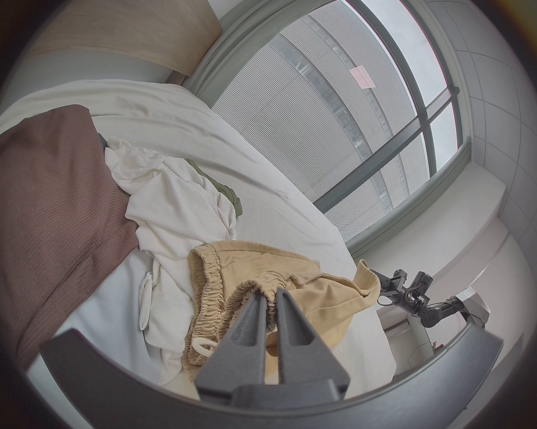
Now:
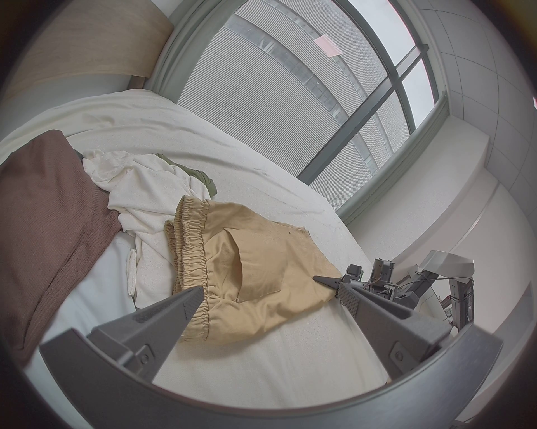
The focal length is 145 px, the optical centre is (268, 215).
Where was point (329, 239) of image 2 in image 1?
[338, 275]
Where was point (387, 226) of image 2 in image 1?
[393, 266]
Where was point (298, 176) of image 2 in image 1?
[314, 202]
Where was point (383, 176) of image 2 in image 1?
[397, 215]
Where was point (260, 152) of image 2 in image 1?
[281, 173]
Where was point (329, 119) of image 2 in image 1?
[351, 149]
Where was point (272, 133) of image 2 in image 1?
[297, 156]
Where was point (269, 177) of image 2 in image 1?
[289, 201]
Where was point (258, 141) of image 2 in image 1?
[282, 161]
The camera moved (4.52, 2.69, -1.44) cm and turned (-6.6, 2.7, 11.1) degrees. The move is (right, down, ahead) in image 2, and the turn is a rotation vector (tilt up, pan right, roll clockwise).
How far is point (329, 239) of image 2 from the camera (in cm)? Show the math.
In image 1: (338, 275)
Lens distortion: too large to triangulate
Estimated depth ≈ 66.6 cm
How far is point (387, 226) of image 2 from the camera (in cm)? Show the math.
In image 1: (393, 266)
Lens distortion: too large to triangulate
Estimated depth ≈ 155.3 cm
